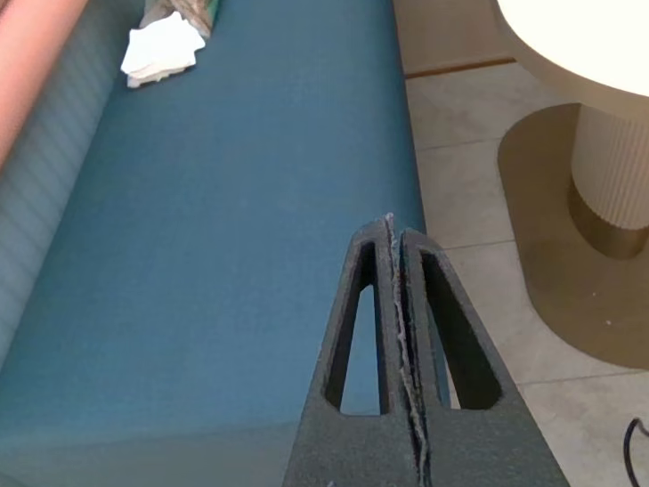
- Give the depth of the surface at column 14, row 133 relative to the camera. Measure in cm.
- Roughly 74.5 cm.
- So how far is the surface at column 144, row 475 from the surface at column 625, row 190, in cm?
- They're about 90.0 cm apart.
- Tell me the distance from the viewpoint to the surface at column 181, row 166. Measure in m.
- Approximately 0.864 m.
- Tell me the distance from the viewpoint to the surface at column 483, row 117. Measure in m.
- 1.573 m or so.
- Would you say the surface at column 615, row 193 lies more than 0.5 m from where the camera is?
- Yes.
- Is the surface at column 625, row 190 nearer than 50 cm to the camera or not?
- No.
